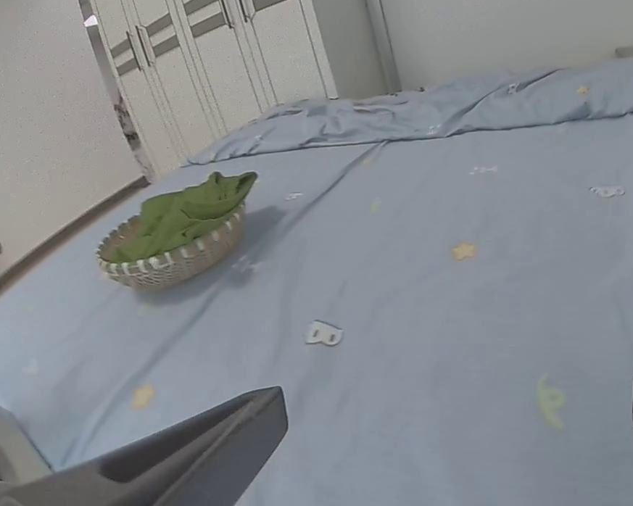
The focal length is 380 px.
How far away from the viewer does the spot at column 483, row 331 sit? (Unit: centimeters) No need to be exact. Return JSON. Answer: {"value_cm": 33}
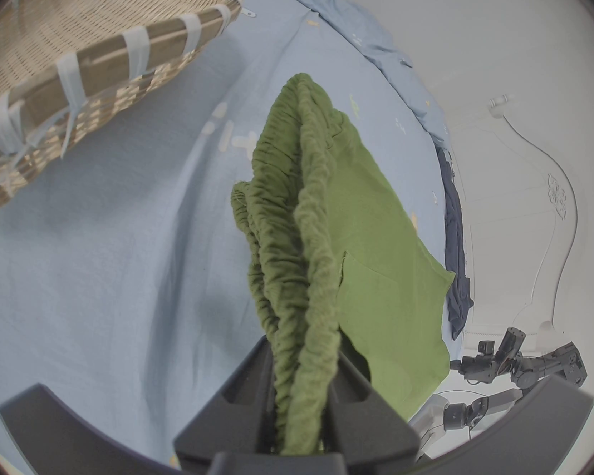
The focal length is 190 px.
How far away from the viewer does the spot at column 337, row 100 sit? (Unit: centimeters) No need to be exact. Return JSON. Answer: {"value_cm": 22}
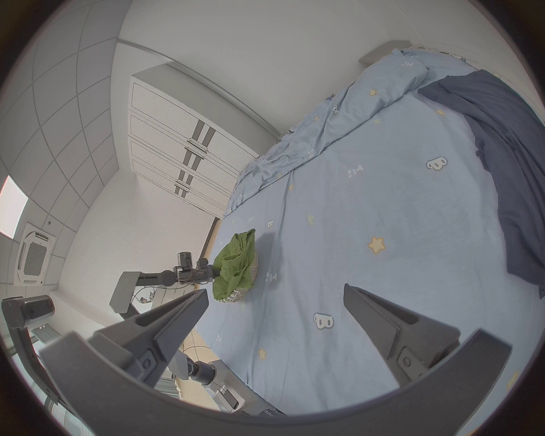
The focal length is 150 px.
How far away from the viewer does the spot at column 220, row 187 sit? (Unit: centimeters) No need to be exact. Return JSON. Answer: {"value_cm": 183}
